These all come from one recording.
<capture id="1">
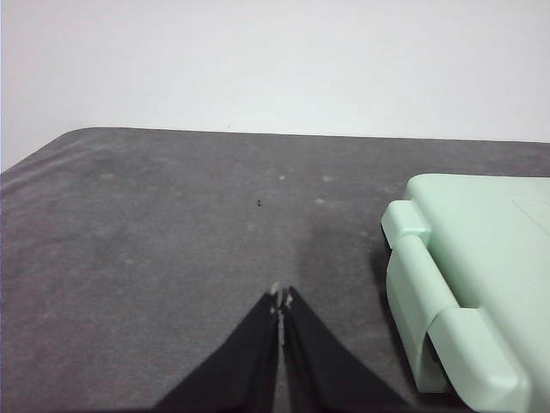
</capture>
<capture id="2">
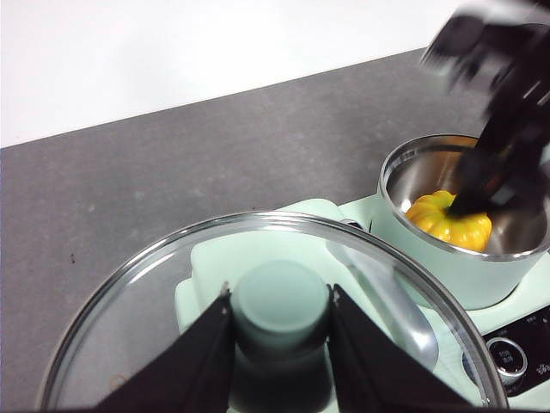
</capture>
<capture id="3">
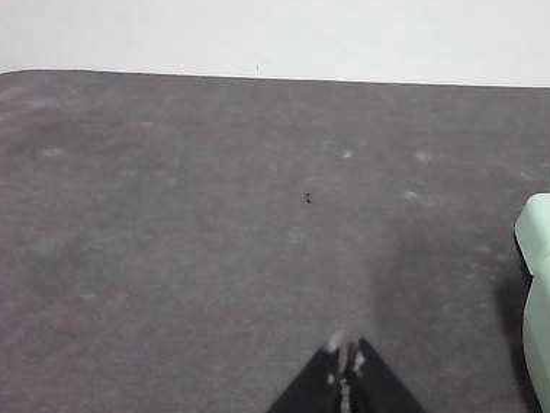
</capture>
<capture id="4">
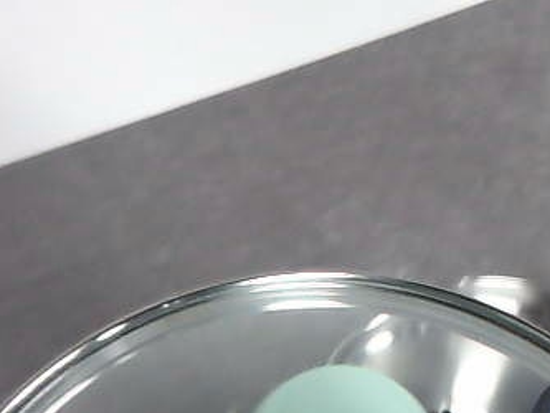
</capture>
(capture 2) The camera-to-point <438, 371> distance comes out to 0.154 m.
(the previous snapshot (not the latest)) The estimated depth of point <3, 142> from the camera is 0.562 m.
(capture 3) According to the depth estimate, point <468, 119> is 0.607 m from the camera.
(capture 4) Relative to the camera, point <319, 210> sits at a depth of 0.593 m.
